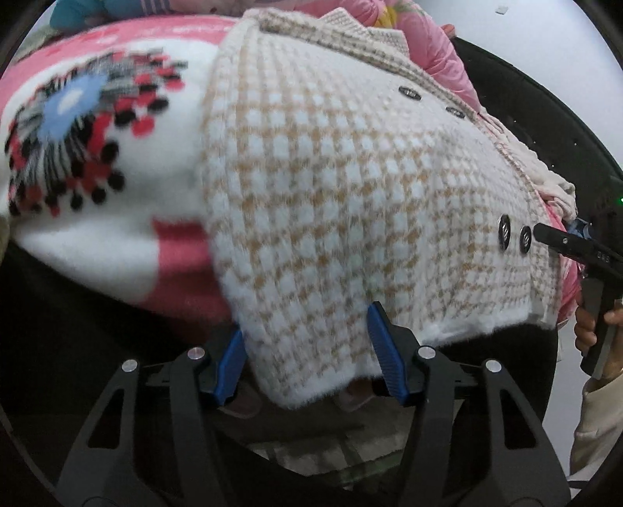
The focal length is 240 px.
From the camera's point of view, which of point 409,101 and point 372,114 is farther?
point 409,101

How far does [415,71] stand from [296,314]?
1.125 ft

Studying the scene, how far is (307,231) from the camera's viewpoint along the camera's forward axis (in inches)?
4.04

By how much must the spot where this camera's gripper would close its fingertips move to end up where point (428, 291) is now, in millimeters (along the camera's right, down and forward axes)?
(75, -7, 10)

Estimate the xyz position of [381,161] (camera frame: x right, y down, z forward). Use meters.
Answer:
(0.033, -0.043, 0.109)

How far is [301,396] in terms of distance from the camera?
11.1cm

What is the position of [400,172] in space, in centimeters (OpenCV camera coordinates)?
(4.4, -3.8, 11.2)

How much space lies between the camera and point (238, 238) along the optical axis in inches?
3.62

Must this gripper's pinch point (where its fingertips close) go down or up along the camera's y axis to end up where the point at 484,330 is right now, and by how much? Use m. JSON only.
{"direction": "down", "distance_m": 0.030}

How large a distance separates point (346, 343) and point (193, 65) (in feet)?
0.554

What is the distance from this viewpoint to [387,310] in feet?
0.401

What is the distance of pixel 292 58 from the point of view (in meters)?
0.122

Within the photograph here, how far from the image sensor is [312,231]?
0.339 feet

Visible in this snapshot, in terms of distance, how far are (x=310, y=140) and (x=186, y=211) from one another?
6.1 centimetres

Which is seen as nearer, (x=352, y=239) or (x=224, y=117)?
(x=224, y=117)

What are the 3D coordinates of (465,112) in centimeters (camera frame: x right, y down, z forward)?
(26.6, -23.7, 30.5)

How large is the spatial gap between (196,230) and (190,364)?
0.056 m

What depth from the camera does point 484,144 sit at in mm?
195

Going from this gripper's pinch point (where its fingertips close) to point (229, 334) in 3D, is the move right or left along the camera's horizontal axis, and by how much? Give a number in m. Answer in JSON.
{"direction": "left", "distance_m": 0.034}

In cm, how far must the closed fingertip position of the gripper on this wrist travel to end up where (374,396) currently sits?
54.2

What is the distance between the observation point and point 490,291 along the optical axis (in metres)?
0.145

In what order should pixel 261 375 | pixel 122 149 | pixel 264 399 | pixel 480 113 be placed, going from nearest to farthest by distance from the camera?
1. pixel 122 149
2. pixel 261 375
3. pixel 264 399
4. pixel 480 113

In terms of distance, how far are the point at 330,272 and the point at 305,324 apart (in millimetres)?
26

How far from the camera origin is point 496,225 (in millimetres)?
134

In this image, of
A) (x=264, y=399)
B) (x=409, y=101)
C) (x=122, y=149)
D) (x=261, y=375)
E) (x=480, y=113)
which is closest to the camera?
(x=122, y=149)

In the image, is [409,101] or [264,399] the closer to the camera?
[409,101]

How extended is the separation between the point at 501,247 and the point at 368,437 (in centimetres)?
58.3
